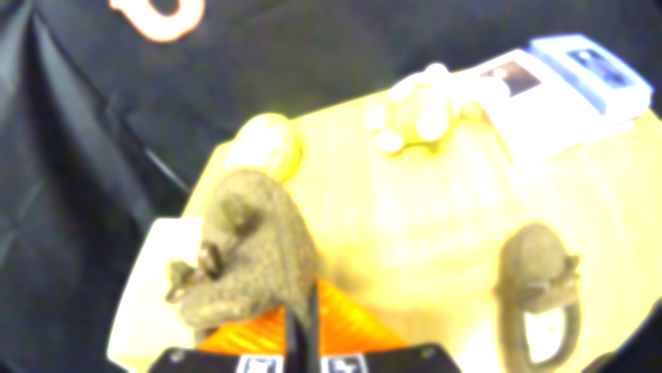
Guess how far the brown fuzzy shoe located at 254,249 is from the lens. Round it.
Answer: roughly 13 cm
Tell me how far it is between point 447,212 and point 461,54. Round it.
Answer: roughly 52 cm
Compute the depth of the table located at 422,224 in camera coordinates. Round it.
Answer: roughly 37 cm
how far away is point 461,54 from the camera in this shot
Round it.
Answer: roughly 59 cm
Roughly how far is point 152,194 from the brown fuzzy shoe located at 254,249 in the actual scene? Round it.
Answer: roughly 93 cm
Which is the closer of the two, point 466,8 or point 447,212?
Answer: point 447,212
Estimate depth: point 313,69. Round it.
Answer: roughly 66 cm
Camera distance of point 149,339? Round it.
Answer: roughly 25 cm
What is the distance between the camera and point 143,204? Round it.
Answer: roughly 80 cm
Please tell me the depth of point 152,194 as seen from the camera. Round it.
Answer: roughly 84 cm
